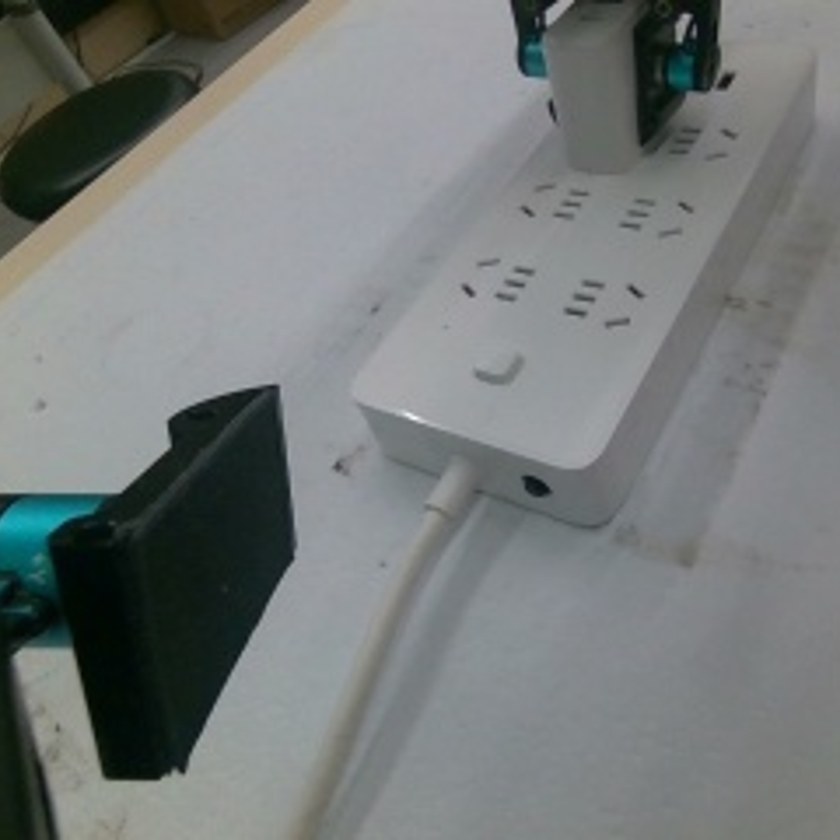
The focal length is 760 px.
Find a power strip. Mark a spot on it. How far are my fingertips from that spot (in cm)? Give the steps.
Where the fingertips would meet: at (576, 470), depth ≈ 11.4 cm
Power strip: at (523, 376), depth ≈ 22.3 cm
Forward = object depth − fingertip depth = 22.3 − 11.4 = 10.9 cm
Right of the fingertips ≈ -0.6 cm
Down from the fingertips ≈ -2.0 cm
Distance = √(forward² + right² + down²) = √(10.9² + (-0.6)² + (-2.0)²) = 11.1 cm
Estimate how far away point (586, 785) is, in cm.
17.9
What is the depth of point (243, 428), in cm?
9.1
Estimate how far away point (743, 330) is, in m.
0.253
